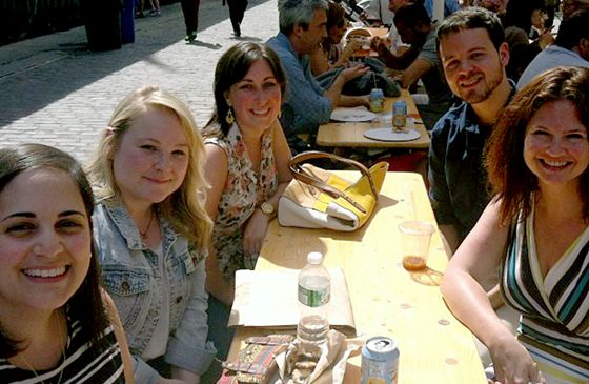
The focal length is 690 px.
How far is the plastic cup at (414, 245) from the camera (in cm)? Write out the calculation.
Opposite edges: (416, 220), (416, 271)
Real span: about 19.7 cm
Apparent span = 271 - 220 = 51 px
Distance = focal length * real span / apparent span = 690 * 19.7 / 51 = 266.5 cm
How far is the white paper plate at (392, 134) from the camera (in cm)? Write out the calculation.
Opposite edges: (363, 133), (420, 135)
Real span: about 37.6 cm
Apparent span = sqrt((420 - 363)^2 + (135 - 133)^2) = 57 px
Distance = focal length * real span / apparent span = 690 * 37.6 / 57 = 455.2 cm
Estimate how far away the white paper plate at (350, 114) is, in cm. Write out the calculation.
Opposite edges: (330, 115), (376, 115)
Real span: about 33.9 cm
Apparent span = 376 - 330 = 46 px
Distance = focal length * real span / apparent span = 690 * 33.9 / 46 = 508.5 cm
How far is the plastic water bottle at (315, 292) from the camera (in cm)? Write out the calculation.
Opposite edges: (315, 251), (311, 343)
Real span: about 27.9 cm
Apparent span = sqrt((315 - 311)^2 + (343 - 251)^2) = 92 px
Distance = focal length * real span / apparent span = 690 * 27.9 / 92 = 209.2 cm
